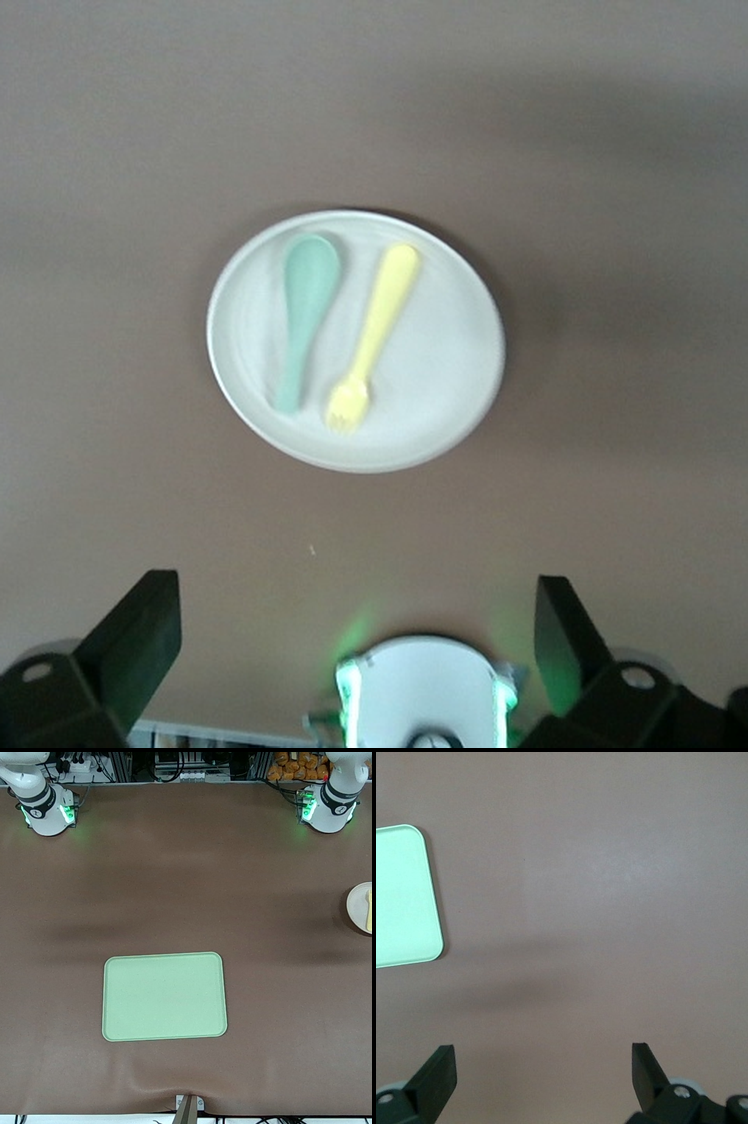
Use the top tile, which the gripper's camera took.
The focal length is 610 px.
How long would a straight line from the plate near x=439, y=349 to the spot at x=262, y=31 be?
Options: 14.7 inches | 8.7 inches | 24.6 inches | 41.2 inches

8.7 inches

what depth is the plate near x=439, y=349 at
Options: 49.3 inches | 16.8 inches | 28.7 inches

16.8 inches

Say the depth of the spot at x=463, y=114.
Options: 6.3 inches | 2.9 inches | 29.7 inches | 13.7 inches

13.7 inches

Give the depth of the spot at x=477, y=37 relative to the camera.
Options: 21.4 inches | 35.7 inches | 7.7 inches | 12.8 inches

12.8 inches

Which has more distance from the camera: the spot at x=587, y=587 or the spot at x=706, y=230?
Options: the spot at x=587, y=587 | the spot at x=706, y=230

the spot at x=587, y=587

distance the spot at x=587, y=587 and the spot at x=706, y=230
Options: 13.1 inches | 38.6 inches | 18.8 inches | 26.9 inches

13.1 inches

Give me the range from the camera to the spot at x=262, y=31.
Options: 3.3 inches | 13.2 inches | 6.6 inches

13.2 inches

